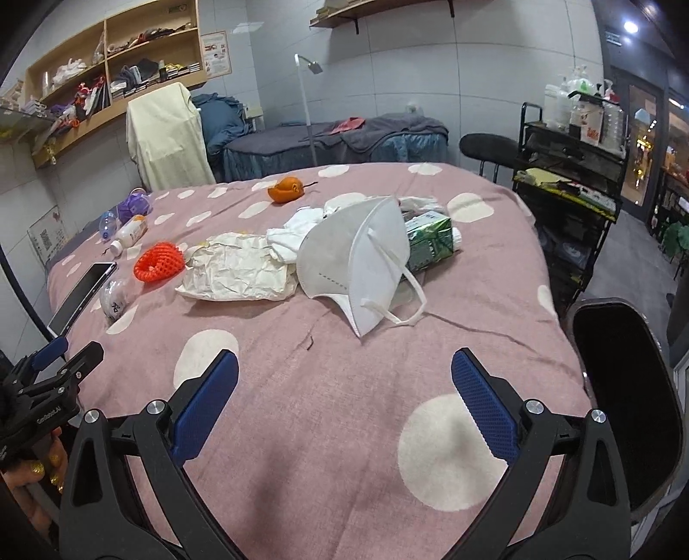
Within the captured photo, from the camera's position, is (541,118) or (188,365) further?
(541,118)

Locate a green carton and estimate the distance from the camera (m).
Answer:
[431,241], 0.266 m

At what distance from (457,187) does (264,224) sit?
1.042 feet

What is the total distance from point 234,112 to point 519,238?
9.080ft

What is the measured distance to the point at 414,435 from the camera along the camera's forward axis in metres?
0.121

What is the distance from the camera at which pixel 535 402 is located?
6.3 cm

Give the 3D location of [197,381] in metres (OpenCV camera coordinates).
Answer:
(-0.055, 0.038, 0.082)

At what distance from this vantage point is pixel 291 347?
7.79 inches

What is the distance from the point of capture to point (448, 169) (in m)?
0.459

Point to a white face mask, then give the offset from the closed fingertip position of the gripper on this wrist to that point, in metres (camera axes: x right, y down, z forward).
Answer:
[362,258], offset (0.011, -0.052, 0.067)

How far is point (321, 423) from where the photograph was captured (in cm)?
14.0

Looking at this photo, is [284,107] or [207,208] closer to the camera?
[207,208]

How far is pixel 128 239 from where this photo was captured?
51.7 centimetres

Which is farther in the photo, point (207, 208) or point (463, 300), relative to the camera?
point (207, 208)

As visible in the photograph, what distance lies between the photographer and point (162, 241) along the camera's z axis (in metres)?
0.466

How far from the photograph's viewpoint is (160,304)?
0.909ft

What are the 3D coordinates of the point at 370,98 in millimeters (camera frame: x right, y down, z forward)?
(163, -1169, 1430)

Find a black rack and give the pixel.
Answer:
[568,172]

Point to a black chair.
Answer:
[624,387]

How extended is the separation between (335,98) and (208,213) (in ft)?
5.291

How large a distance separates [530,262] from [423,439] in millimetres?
229
